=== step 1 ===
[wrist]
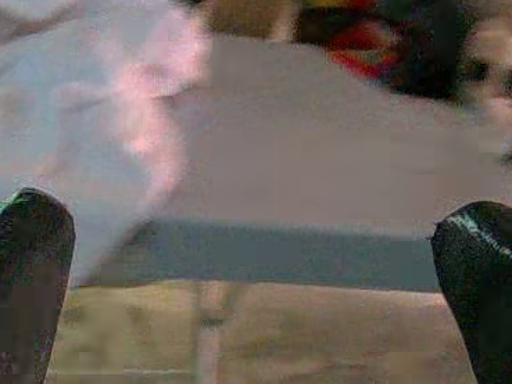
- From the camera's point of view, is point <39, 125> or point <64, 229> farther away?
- Point <39, 125>.
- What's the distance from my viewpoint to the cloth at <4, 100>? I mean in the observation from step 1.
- 11.1 inches.
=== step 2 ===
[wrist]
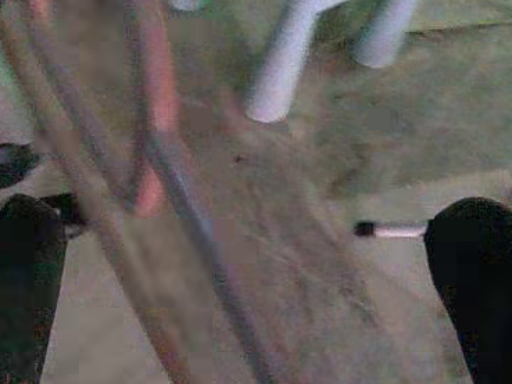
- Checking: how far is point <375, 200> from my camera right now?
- 37.2 inches.
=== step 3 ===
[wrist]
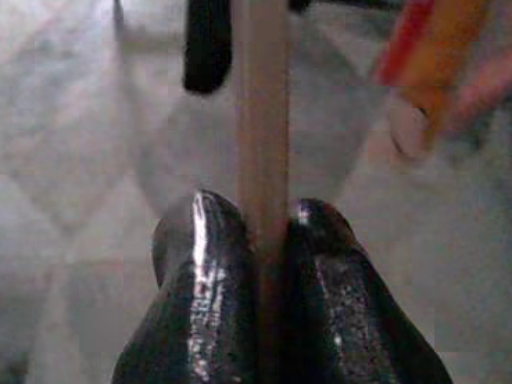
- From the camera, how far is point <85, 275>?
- 31.0 inches.
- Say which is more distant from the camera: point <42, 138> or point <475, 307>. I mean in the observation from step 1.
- Point <42, 138>.
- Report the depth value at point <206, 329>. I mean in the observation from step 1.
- 32.3 inches.
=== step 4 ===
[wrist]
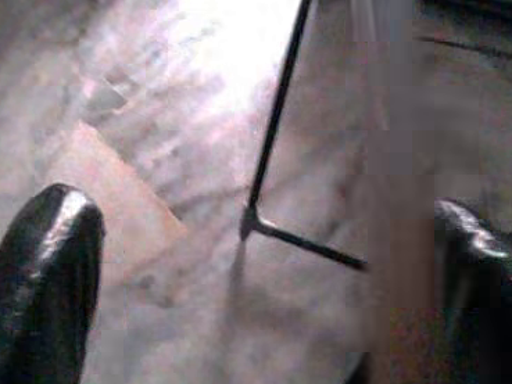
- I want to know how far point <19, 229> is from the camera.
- 3.1 inches.
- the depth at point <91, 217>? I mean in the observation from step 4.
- 3.6 inches.
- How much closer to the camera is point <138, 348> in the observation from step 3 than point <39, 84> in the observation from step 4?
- 40.3 inches.
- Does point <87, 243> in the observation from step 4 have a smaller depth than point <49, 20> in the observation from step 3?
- Yes.
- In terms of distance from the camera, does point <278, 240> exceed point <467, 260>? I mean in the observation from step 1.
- Yes.
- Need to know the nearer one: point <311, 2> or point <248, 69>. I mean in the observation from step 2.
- Point <311, 2>.
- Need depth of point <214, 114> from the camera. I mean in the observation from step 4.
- 42.4 inches.
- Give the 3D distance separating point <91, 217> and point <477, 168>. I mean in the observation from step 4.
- 40.8 inches.
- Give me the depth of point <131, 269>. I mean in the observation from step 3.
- 31.4 inches.
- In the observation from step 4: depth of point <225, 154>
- 40.1 inches.
